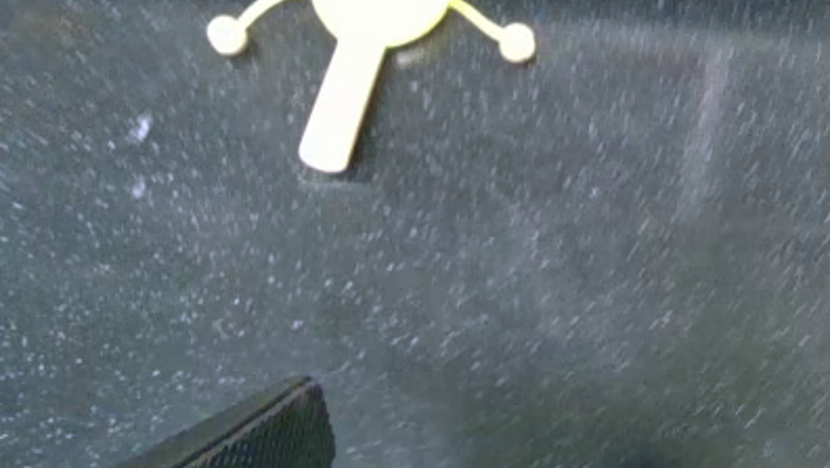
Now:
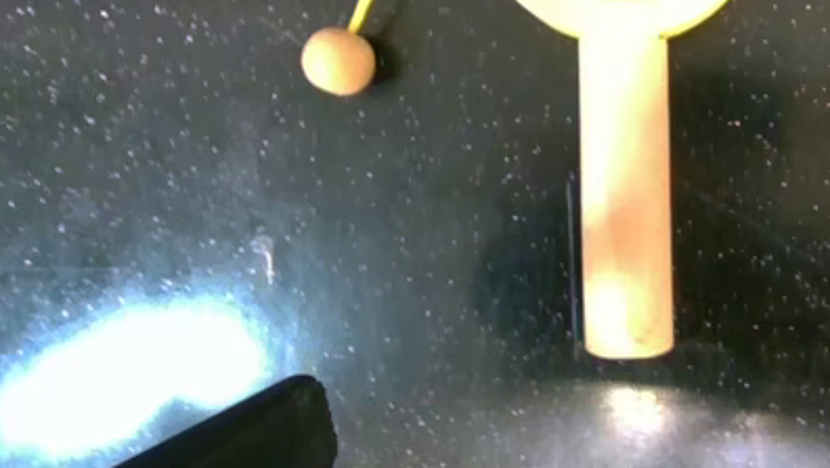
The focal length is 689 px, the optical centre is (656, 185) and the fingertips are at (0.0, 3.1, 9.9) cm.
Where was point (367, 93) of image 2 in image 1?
[238, 57]
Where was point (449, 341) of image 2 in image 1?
[230, 175]
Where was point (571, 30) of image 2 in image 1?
[336, 35]
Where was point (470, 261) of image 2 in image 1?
[258, 136]
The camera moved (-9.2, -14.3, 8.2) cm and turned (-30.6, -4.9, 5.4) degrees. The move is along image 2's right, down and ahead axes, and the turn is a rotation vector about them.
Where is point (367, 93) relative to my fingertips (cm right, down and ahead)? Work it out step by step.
In image 1: (238, 57)
Lens distortion: small
Without the rotation = (238, 57) rotated by (30.6, 4.9, -5.4) degrees = (185, -339)
Parallax in y = -339 - 93 = -432 px
Pixels from centre = -339 - 185 = -524 px
Depth = (focal length × move down - pixels from centre × move ahead) / parallax = (689 × (-14.3) - (-524) × 8.2) / (-432) = (-9852.7 - (-4296.8)) / (-432) = -5555.9 / (-432) = 12.9 cm
Right of the camera = (x - centre x) × depth / focal length = (367 - 656) × 12.9 / 689 = -5.4 cm
Down from the camera = (y - centre y) × depth / focal length = (93 - 185) × 12.9 / 689 = -1.7 cm
From the fingertips = (right, down, depth) - fingertips = (-5.4, -1.7, 12.9) - (0.0, 3.1, 9.9) = (-5.4, -4.8, 3.0) cm
Between the fingers? no
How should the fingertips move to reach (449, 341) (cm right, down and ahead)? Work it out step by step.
In image 1: (230, 175)
Lens distortion: small
Without the rotation = (230, 175) rotated by (30.6, 4.9, -5.4) degrees = (236, -178)
Parallax in y = -178 - 341 = -519 px
Pixels from centre = -178 - 185 = -363 px
Depth = (focal length × move down - pixels from centre × move ahead) / parallax = (689 × (-14.3) - (-363) × 8.2) / (-519) = (-9852.7 - (-2976.6)) / (-519) = -6876.1 / (-519) = 13.2 cm
Right of the camera = (x - centre x) × depth / focal length = (449 - 656) × 13.2 / 689 = -4.0 cm
Down from the camera = (y - centre y) × depth / focal length = (341 - 185) × 13.2 / 689 = 3.0 cm
From the fingertips = (right, down, depth) - fingertips = (-4.0, 3.0, 13.2) - (0.0, 3.1, 9.9) = (-4.0, -0.1, 3.3) cm
Between the fingers? no
